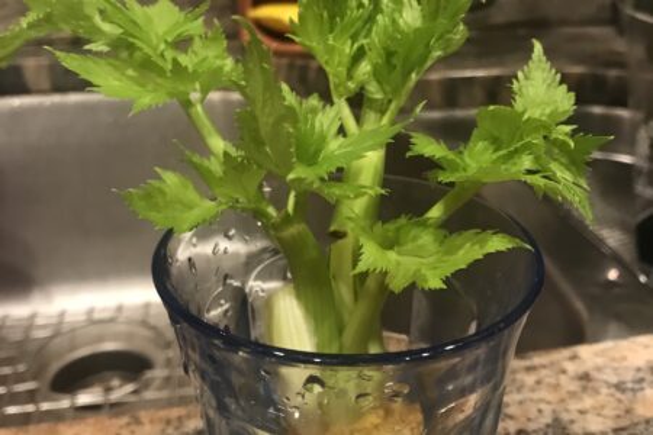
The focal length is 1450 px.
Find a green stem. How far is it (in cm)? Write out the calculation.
Location: (309, 280)
Edges: (288, 213), (333, 351)
Apparent span = sqrt((333 - 288)**2 + (351 - 213)**2) = 145 px
Real span ~ 3.5 cm
Depth = focal length * real span / apparent span = 1450 * 3.5 / 145 = 35.0 cm
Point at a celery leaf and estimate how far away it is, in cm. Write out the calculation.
Location: (523, 142)
Edges: (411, 152), (608, 138)
Apparent span = sqrt((608 - 411)**2 + (152 - 138)**2) = 197 px
Real span ~ 4.6 cm
Depth = focal length * real span / apparent span = 1450 * 4.6 / 197 = 33.9 cm
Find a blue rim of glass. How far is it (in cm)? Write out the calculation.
Location: (344, 357)
Edges: (173, 313), (530, 308)
Apparent span = sqrt((530 - 173)**2 + (313 - 308)**2) = 357 px
Real span ~ 8.2 cm
Depth = focal length * real span / apparent span = 1450 * 8.2 / 357 = 33.3 cm
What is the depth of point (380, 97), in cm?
36.0
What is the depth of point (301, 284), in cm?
35.7
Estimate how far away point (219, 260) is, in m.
0.389
